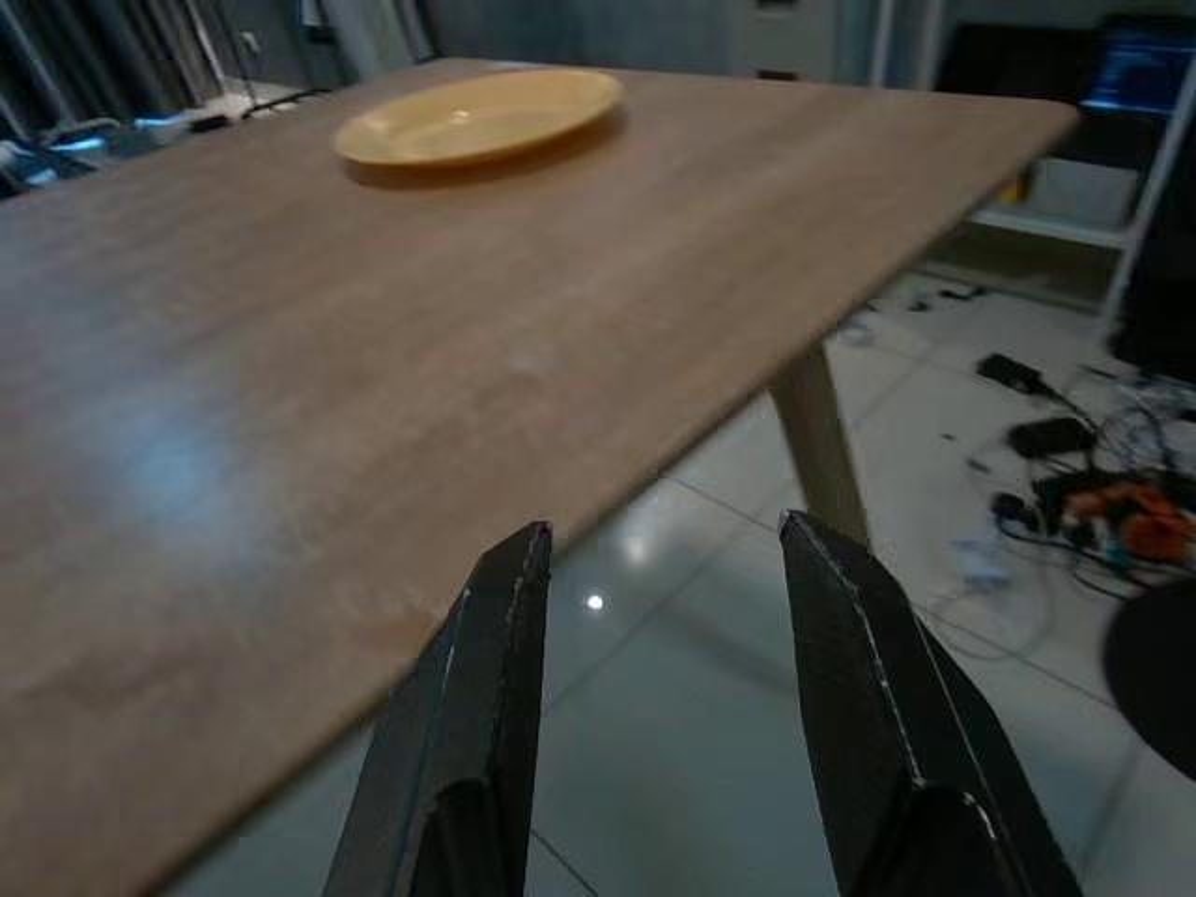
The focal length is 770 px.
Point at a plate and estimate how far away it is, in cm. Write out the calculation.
Position in the image: (477, 118)
Opposite edges: (335, 150), (623, 93)
Apparent span = sqrt((623 - 335)^2 + (150 - 93)^2) = 294 px
True span ≈ 19.0 cm
Distance = focal length * true span / apparent span = 770 * 19.0 / 294 = 49.8 cm
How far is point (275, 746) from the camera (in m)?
0.159
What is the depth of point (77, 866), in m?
0.143
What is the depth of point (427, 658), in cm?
8.0
